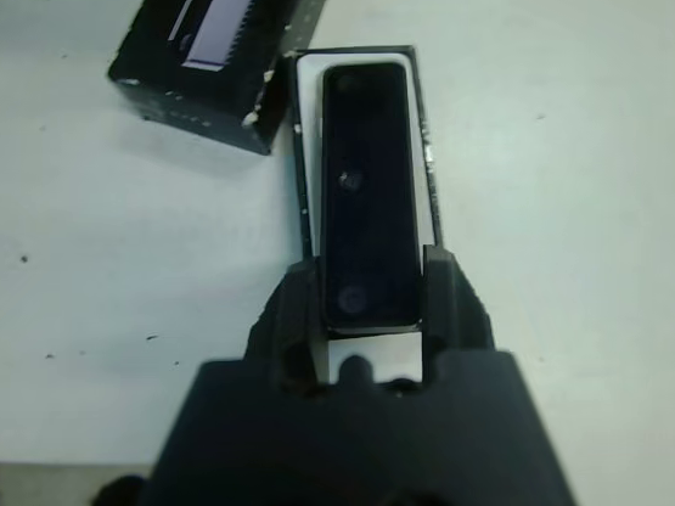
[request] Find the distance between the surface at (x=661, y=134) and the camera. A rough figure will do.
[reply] 6 inches
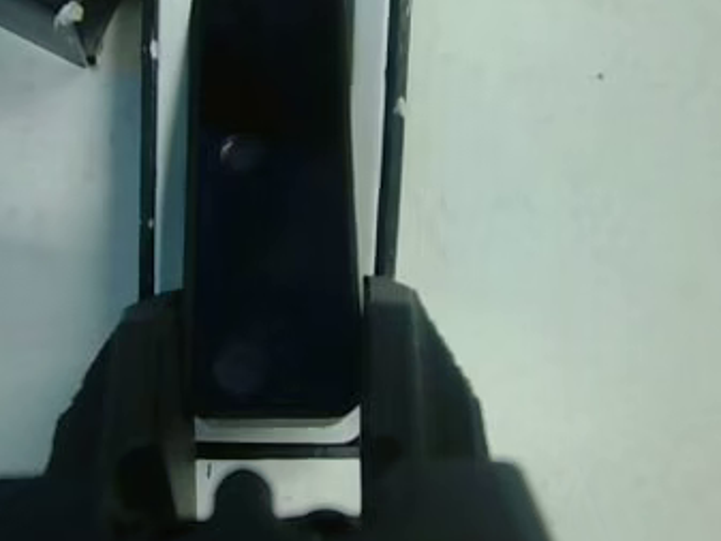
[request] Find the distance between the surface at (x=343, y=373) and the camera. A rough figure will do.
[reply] 4 inches
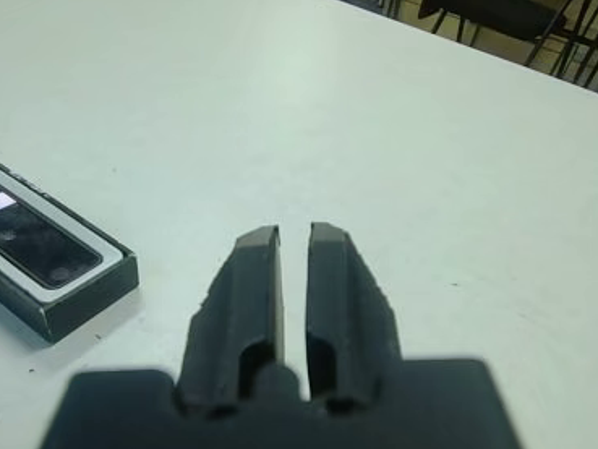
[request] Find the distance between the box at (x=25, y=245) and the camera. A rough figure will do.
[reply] 9 inches
